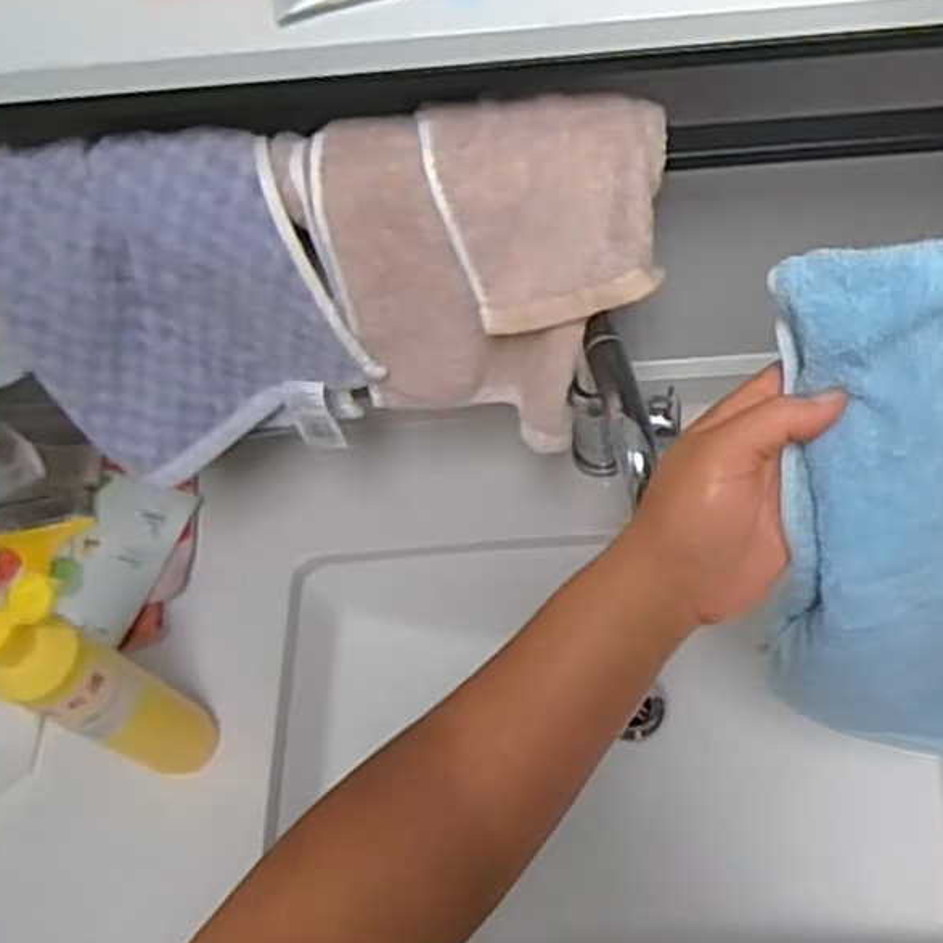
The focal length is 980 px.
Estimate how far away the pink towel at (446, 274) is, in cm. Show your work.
Edge pixels: (272, 162), (665, 162)
Actual size ~ 20.7 cm
Apparent size = 665 - 272 = 393 px
Distance = focal length * actual size / apparent size = 980 * 20.7 / 393 = 51.6 cm
